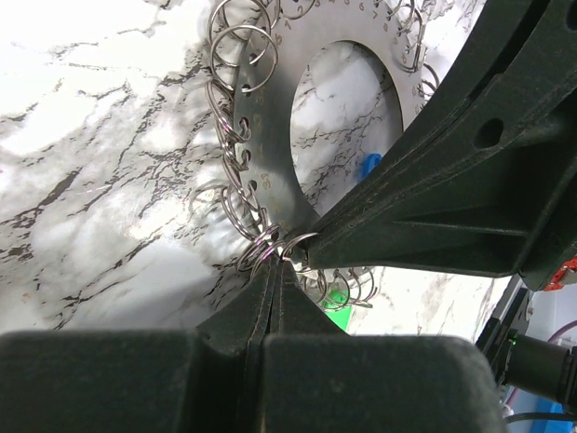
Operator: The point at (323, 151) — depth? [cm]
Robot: I'd estimate 17 cm.
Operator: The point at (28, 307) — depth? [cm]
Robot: I'd estimate 10 cm.
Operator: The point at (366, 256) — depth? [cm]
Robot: I'd estimate 15 cm.
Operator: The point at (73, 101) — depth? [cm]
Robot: I'd estimate 10 cm.
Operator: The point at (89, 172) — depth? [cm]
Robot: I'd estimate 10 cm.
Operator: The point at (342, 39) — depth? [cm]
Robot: I'd estimate 16 cm.
